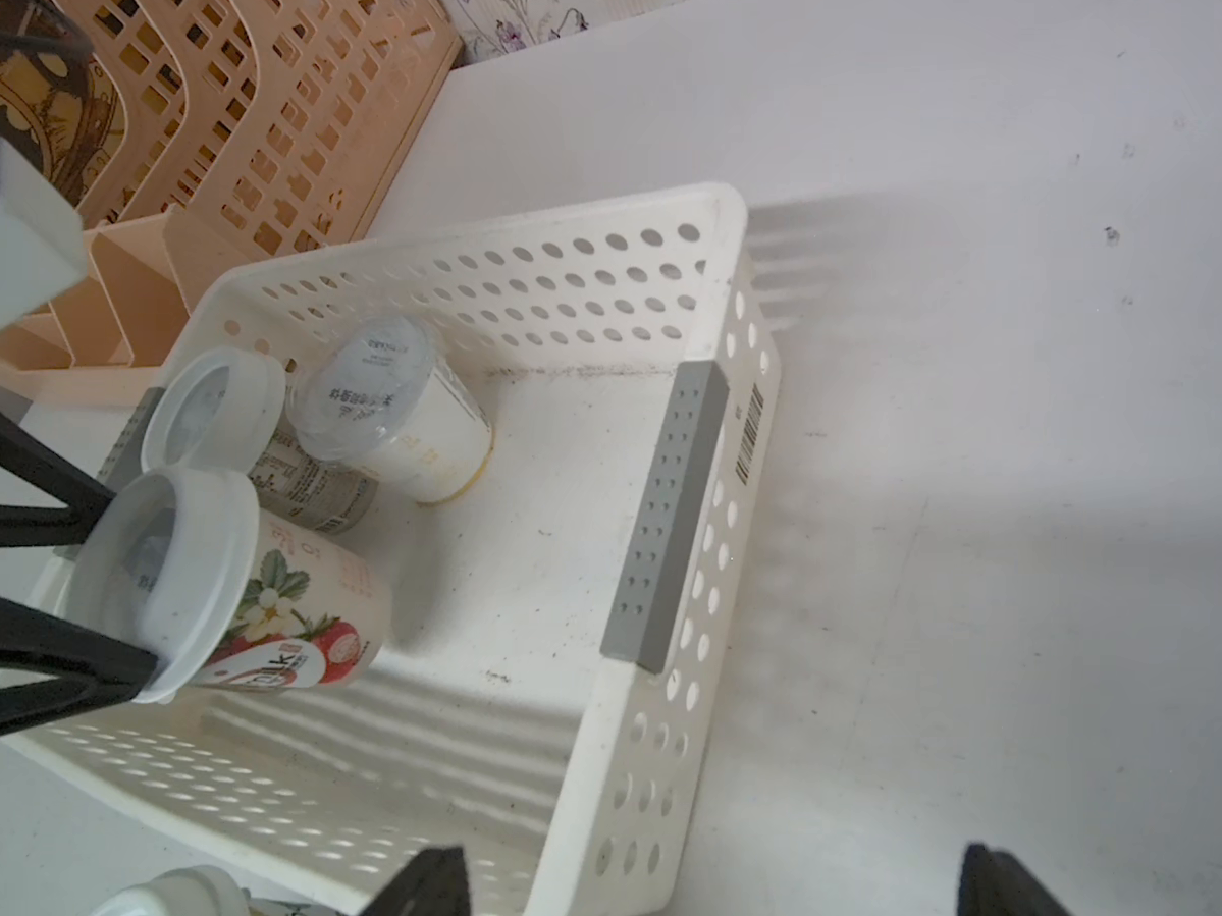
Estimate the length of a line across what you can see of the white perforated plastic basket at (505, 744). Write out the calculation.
Actual size ≈ 21.4 cm
Opposite edges: (308, 894), (593, 204)
Size in the image = √((593 − 308)² + (894 − 204)²) = 747 px
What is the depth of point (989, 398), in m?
0.244
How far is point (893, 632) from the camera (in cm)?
22.3
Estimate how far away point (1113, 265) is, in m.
0.247
